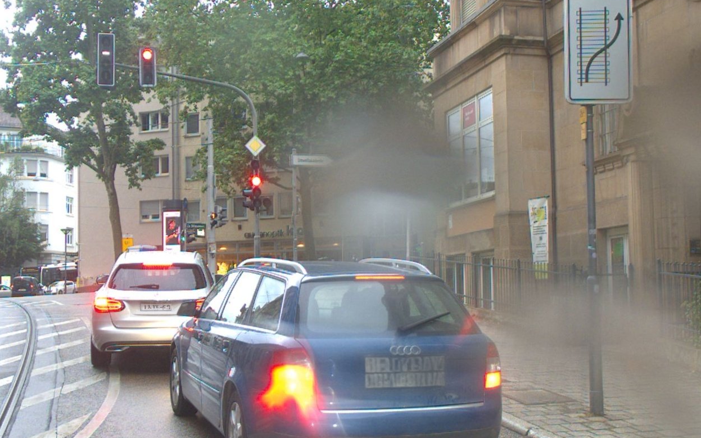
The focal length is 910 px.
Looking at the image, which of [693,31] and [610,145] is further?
[610,145]

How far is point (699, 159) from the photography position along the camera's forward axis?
14193 mm

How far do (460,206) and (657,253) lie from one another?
662 centimetres

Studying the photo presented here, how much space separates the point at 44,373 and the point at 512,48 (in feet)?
37.2

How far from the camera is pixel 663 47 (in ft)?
49.4

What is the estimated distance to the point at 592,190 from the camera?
16961 mm

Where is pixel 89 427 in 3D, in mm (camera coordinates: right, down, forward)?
(-2295, 1744, 7824)

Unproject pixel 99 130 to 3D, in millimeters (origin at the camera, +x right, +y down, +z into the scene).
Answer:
(-14621, -4935, 52450)

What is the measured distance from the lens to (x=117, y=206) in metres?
52.3

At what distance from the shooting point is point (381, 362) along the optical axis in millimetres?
5368

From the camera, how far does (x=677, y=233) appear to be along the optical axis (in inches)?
576

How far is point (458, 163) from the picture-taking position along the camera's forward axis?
21.5 m

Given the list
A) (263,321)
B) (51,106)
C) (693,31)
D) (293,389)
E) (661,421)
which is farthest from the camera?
(51,106)

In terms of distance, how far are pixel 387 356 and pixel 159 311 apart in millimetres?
6357

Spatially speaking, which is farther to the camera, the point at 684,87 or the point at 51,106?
the point at 51,106

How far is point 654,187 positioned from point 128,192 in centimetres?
5324

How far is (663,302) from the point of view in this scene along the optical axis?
48.4 ft

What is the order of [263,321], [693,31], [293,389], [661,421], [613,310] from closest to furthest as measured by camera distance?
[293,389] → [263,321] → [661,421] → [693,31] → [613,310]

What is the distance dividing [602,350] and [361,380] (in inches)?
335

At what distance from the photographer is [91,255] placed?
6435cm

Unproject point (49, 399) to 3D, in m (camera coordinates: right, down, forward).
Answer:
(-3.13, 1.78, 9.24)

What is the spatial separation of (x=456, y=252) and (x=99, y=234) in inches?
1889

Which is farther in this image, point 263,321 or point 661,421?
point 661,421
